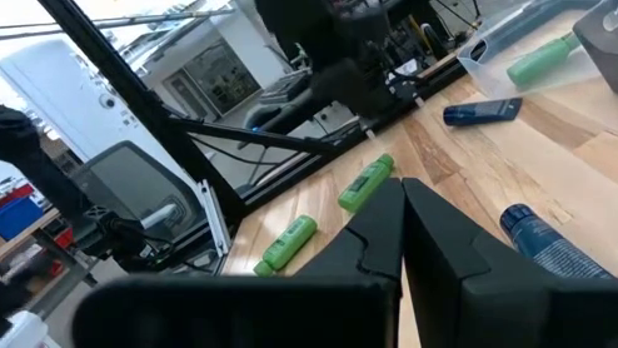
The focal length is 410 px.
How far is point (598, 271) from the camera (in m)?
0.262
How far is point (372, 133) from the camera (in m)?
0.745
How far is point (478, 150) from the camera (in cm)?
49.3
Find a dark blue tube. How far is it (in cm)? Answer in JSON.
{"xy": [539, 242], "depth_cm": 29.4}
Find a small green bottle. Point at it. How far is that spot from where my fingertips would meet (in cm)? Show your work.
Where the fingertips would meet: at (402, 193), depth ~ 10.9 cm
Small green bottle: at (367, 178), depth ~ 57.3 cm
Forward = object depth - fingertip depth = 57.3 - 10.9 = 46.4 cm
Right of the fingertips ~ -0.5 cm
Down from the fingertips ~ 5.8 cm
Distance = sqrt(forward**2 + right**2 + down**2) = sqrt(46.4**2 + (-0.5)**2 + 5.8**2) = 46.8 cm
